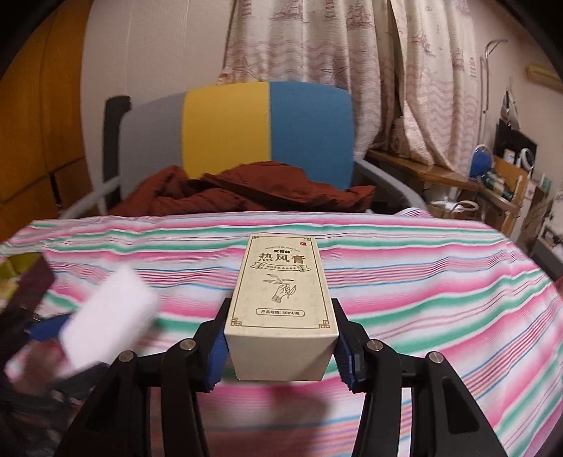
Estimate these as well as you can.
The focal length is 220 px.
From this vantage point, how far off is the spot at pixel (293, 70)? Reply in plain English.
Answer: In camera coordinates, the spot at pixel (293, 70) has a depth of 0.825 metres.
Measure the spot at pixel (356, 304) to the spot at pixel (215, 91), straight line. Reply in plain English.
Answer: Taking depth into account, the spot at pixel (356, 304) and the spot at pixel (215, 91) are 0.975 metres apart.
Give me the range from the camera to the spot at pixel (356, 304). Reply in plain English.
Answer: The distance between the camera and the spot at pixel (356, 304) comes out to 0.216 metres.
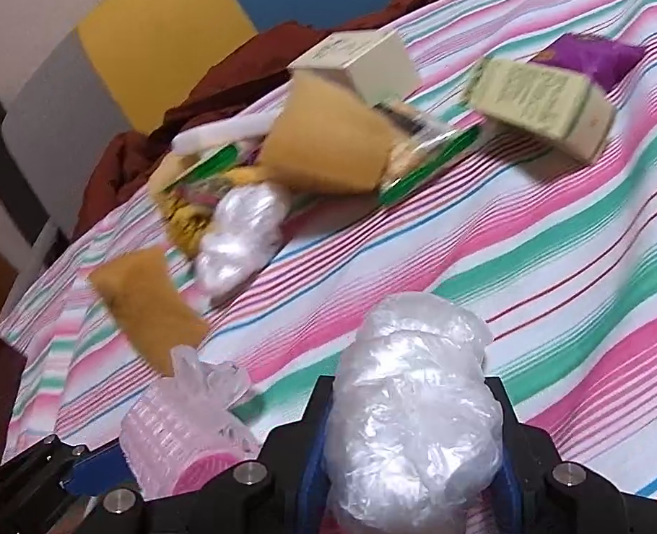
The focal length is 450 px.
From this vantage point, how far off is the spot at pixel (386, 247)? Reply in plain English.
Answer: In camera coordinates, the spot at pixel (386, 247) has a depth of 0.202 metres.
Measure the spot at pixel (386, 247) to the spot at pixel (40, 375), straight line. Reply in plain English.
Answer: Taking depth into account, the spot at pixel (386, 247) and the spot at pixel (40, 375) are 0.351 metres apart.
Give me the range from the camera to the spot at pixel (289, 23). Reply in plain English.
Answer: The distance between the camera and the spot at pixel (289, 23) comes out to 0.611 metres.
